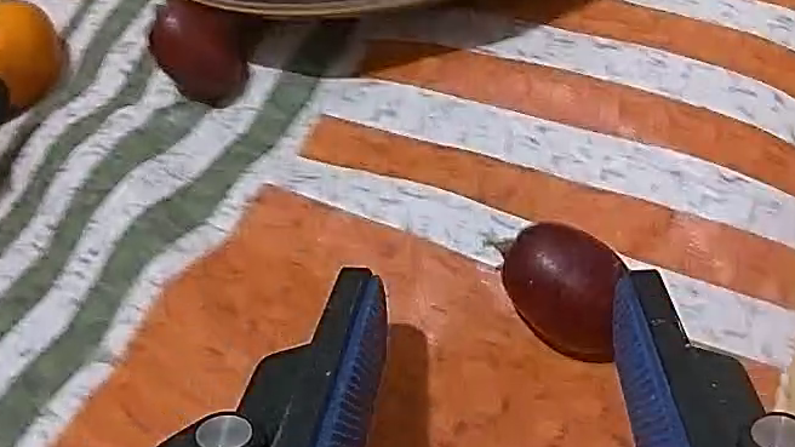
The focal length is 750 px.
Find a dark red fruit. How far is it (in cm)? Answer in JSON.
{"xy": [565, 288], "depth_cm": 12.6}
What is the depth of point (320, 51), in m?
0.188
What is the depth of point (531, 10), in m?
0.179
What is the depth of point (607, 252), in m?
0.131
